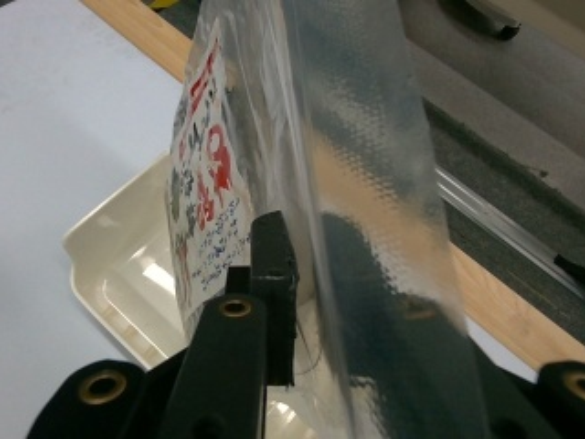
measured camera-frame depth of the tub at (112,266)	34.7 cm
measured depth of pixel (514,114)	143.0 cm
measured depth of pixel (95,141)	40.5 cm
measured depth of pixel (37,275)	34.0 cm
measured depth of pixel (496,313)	43.8 cm
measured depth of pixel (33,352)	31.5 cm
